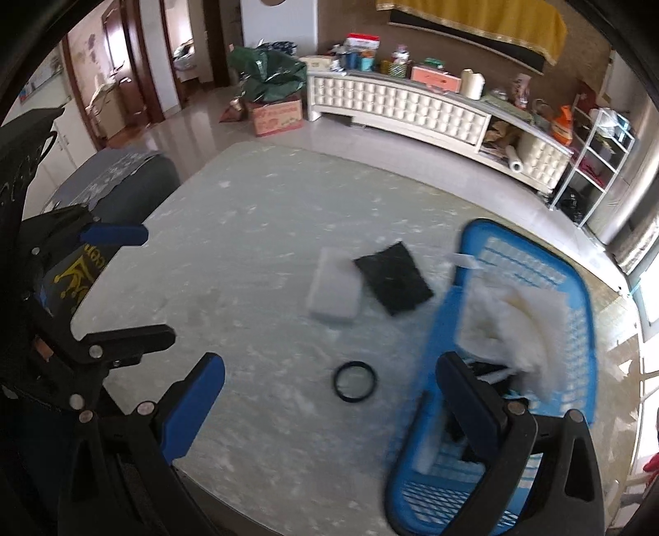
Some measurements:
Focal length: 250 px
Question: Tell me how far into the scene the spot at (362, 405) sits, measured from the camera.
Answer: 22.5 centimetres

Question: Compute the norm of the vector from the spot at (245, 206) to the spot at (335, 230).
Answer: 15.2 centimetres

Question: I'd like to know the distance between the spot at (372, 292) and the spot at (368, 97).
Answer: 137.7 centimetres

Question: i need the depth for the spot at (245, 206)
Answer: 36.9 centimetres

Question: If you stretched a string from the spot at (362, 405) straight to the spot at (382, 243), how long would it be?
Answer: 20.6 centimetres

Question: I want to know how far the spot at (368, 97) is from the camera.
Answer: 115.7 centimetres

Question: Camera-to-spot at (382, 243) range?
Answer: 33.3 centimetres

